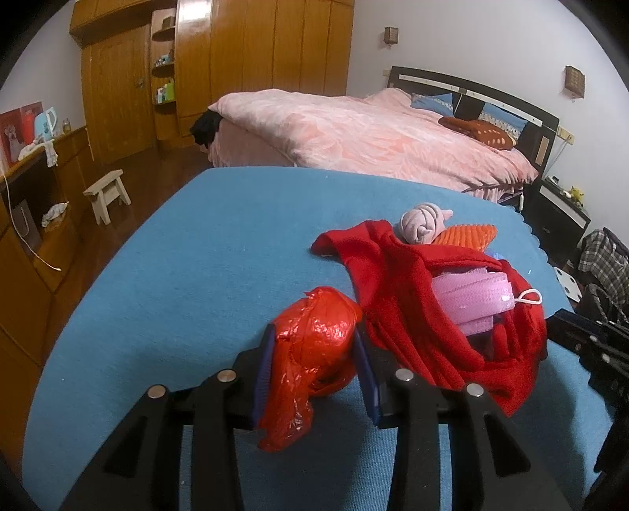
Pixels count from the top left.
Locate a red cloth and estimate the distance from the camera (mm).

column 409, row 299, 140 mm

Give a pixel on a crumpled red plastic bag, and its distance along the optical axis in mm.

column 315, row 346, 107 mm

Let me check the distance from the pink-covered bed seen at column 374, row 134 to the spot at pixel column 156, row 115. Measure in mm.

Approx. 2840 mm

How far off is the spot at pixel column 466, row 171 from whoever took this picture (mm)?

Approx. 635 mm

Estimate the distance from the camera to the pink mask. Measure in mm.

Approx. 120 mm

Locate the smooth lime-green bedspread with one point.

Smooth lime-green bedspread not found

